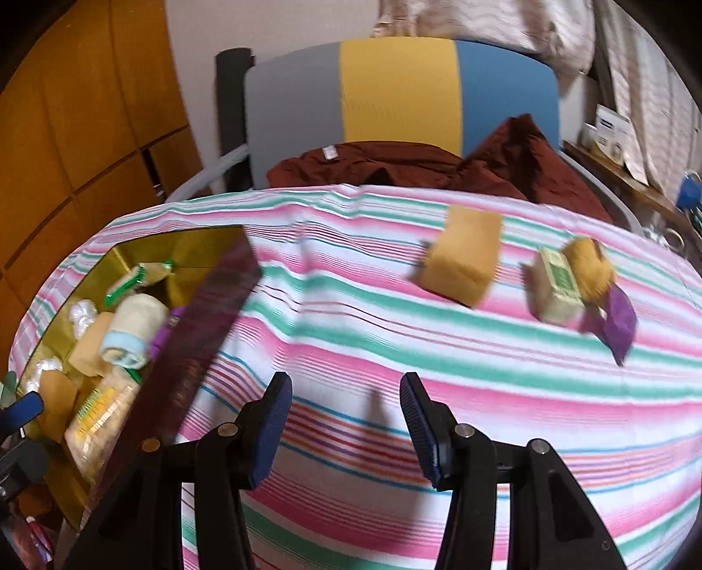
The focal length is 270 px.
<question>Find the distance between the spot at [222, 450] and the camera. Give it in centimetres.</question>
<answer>6.4 cm</answer>
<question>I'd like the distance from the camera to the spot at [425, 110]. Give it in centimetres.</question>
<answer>63.4 cm</answer>
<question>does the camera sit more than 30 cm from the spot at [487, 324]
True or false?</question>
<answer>False</answer>
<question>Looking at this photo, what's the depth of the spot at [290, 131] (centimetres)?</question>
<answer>77.2 cm</answer>
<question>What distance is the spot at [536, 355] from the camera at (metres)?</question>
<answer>0.160 m</answer>
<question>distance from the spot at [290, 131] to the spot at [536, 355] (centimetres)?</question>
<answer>94.4 cm</answer>
